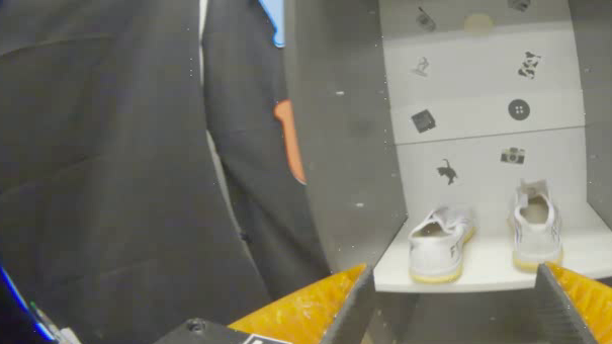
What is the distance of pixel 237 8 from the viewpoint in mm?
962

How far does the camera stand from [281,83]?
92.8cm

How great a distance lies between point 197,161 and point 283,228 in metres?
0.354

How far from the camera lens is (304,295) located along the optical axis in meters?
0.130

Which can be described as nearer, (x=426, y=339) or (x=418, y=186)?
(x=426, y=339)

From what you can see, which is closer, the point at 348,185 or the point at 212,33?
the point at 348,185

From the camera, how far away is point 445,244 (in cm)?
33.4

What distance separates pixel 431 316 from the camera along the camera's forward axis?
0.518 metres

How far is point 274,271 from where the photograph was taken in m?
1.095

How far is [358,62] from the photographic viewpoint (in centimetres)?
45.4

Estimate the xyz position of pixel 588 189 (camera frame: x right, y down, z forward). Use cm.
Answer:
(46.1, 4.8, 39.5)

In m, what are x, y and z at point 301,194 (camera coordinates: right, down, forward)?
(-0.014, 0.074, 0.949)

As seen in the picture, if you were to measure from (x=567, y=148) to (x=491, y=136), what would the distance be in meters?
0.141

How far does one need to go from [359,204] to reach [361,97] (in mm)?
177

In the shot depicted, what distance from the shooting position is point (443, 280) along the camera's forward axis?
33.3cm

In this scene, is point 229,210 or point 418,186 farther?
point 229,210

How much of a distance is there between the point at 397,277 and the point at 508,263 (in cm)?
14.3

